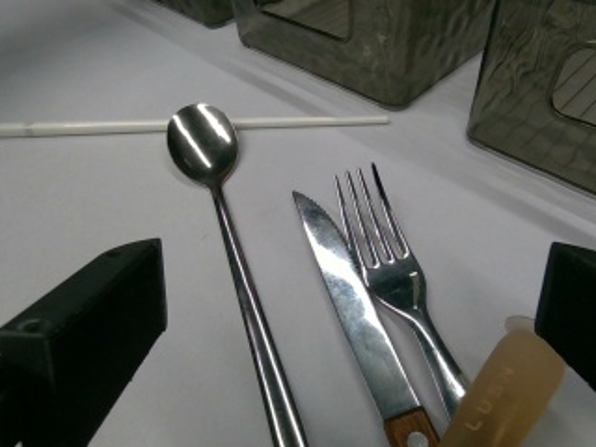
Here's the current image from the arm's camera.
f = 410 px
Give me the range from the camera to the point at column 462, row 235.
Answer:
Depth: 16.7 cm.
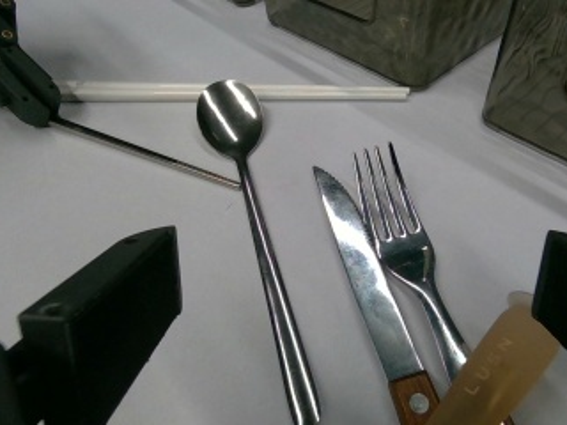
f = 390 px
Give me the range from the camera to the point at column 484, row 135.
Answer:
Depth: 19.2 cm.
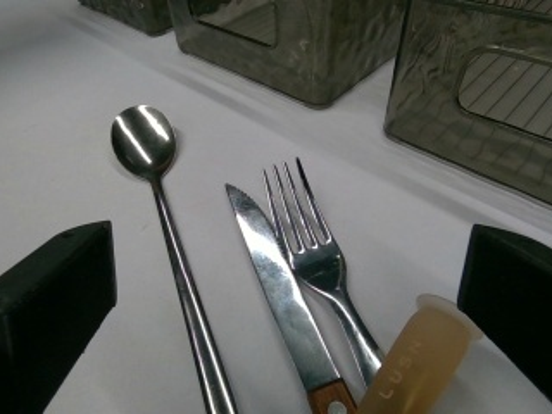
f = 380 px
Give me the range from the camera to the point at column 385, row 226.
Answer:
Depth: 17.4 cm.
